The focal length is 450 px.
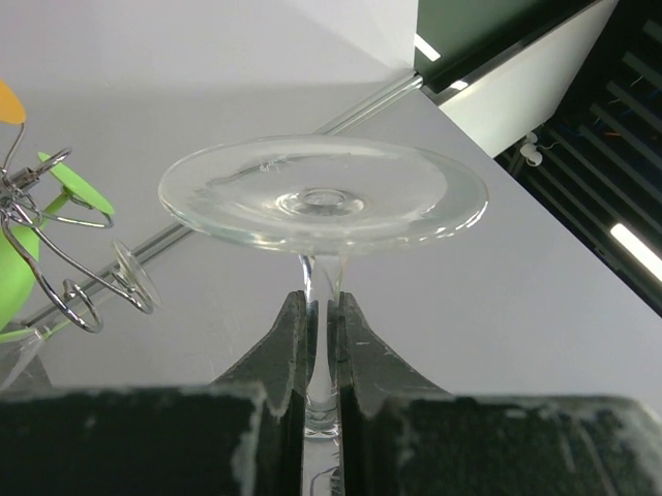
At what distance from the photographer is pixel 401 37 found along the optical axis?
880 millimetres

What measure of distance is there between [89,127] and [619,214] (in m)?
2.80

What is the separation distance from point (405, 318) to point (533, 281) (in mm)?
240

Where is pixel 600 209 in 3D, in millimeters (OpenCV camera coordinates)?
(1600, -229, 2621)

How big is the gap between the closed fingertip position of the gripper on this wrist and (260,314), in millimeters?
706

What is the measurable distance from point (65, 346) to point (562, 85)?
239.6 centimetres

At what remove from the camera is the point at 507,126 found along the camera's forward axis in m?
2.19

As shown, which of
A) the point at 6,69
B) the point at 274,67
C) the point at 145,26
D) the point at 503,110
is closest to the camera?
the point at 6,69

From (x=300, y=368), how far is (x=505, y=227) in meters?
0.83

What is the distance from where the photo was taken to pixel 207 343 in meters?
0.82

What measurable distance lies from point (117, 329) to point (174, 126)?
1.335ft

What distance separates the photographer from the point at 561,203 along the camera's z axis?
2.72 meters

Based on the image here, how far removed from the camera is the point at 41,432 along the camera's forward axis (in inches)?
1.25

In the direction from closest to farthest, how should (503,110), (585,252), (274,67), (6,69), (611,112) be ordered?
(6,69), (274,67), (585,252), (503,110), (611,112)

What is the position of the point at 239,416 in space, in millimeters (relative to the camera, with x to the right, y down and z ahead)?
(-7, 12, 33)

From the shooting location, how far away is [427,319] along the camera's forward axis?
2.609 feet

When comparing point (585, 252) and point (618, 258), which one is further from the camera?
point (618, 258)

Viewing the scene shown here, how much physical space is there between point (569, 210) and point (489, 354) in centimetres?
230.1

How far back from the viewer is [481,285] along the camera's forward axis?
2.651 ft

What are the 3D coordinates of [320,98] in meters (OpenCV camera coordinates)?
(-0.021, -0.292, 0.874)

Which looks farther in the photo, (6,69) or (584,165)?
(584,165)

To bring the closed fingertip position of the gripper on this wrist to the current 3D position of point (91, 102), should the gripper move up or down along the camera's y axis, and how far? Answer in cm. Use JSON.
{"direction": "up", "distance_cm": 21.5}

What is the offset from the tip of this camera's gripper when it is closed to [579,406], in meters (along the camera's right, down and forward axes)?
(0.019, -0.007, -0.116)

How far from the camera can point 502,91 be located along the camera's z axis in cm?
186.0

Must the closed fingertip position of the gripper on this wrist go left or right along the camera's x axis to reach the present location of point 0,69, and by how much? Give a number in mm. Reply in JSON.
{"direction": "left", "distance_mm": 374}

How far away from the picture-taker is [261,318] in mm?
831
